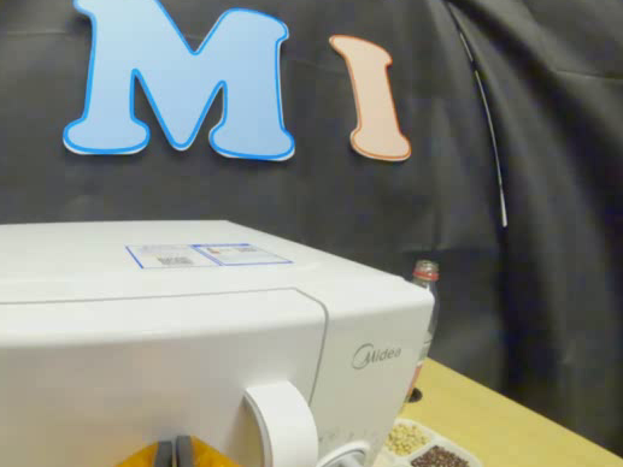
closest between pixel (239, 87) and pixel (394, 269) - Pixel (239, 87).
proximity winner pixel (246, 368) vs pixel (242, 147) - Pixel (246, 368).
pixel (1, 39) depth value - 33.9 centimetres.
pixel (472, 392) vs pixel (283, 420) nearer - Pixel (283, 420).
